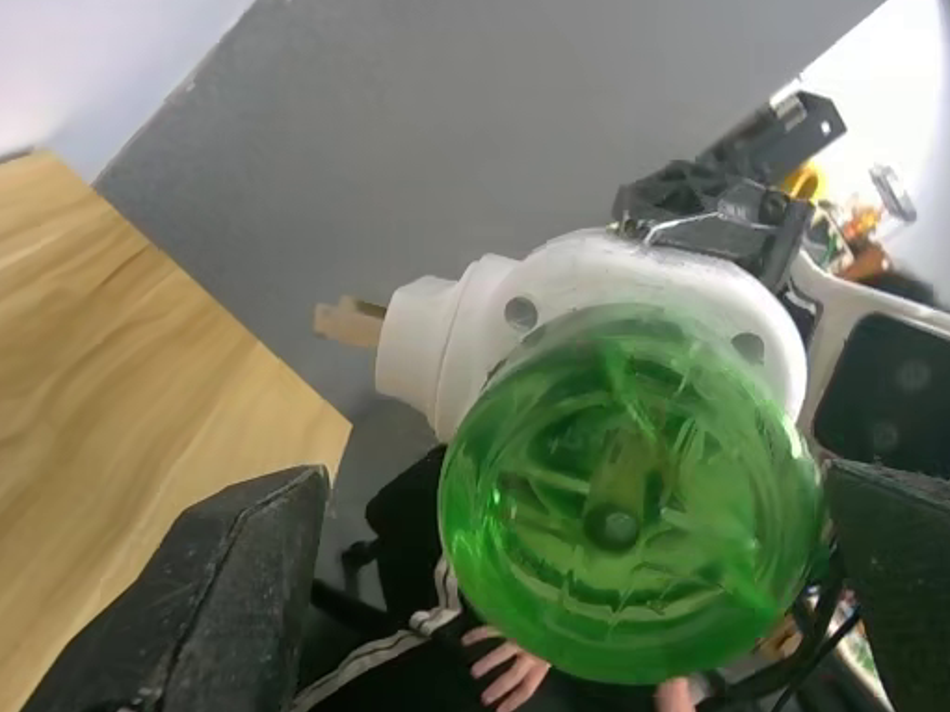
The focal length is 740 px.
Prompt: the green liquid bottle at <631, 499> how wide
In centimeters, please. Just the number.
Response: 5.0

